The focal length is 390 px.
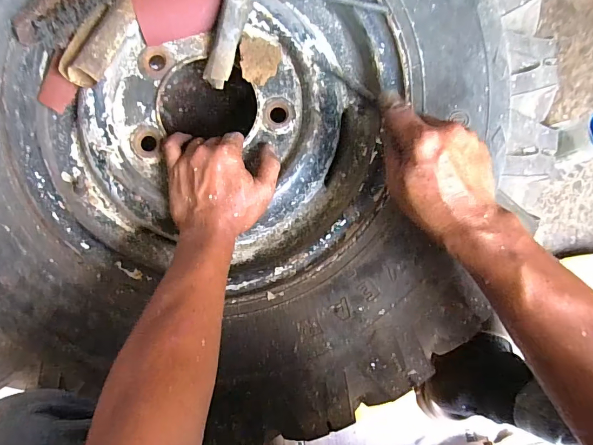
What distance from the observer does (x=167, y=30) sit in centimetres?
44.3

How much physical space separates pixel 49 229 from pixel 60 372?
15.0cm

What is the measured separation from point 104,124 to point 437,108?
365mm

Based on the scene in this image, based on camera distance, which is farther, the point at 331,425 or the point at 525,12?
the point at 525,12

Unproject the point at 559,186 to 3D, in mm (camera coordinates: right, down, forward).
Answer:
(413, -57, 660)

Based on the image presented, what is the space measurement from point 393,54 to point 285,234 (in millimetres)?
237

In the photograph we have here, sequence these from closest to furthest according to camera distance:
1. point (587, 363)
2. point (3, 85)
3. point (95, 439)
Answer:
1. point (95, 439)
2. point (587, 363)
3. point (3, 85)

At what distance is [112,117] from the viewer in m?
0.428

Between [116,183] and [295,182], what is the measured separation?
0.203 meters

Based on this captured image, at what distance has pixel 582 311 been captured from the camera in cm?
29.9

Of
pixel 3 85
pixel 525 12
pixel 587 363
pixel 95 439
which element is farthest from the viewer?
pixel 525 12

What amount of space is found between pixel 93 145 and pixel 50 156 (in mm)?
62

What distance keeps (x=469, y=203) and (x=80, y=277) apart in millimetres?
383

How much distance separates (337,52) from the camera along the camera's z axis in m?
0.484

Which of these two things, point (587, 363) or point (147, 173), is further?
point (147, 173)

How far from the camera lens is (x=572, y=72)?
0.659 meters

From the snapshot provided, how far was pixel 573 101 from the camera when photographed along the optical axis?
664 millimetres

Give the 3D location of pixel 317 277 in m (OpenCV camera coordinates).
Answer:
(0.021, 0.060, 0.425)

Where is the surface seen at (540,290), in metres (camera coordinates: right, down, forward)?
(0.180, 0.051, 0.306)

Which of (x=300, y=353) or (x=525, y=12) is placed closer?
(x=300, y=353)

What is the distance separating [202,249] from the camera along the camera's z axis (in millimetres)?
360

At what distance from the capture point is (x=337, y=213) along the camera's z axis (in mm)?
472

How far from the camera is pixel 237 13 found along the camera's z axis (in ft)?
1.372
